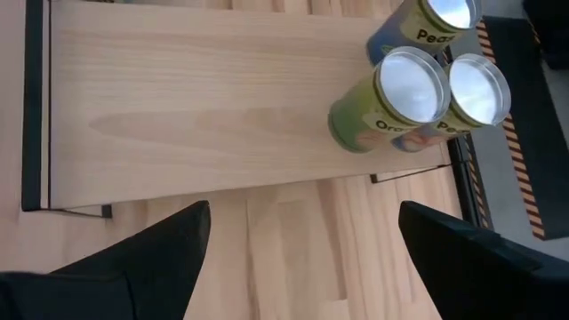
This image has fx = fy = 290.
> gripper to the silvery-topped can at <481, 102>: go left or go right?
right
> Up or down, going by the wrist camera, to point the end effector at the silvery-topped can at <481, 102>?
up
> Project the fingertip-to-silvery-topped can at <481, 102> vector onto the approach axis: how long is it? No need to be exact.
16 centimeters
